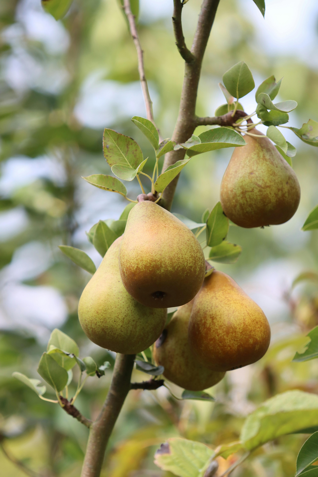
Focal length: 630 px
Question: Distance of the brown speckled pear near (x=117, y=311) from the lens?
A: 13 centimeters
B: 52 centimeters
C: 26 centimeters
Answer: B

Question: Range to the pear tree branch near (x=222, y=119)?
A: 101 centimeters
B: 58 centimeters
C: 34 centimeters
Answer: B

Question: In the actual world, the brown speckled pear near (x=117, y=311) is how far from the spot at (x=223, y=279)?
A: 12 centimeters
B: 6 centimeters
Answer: A

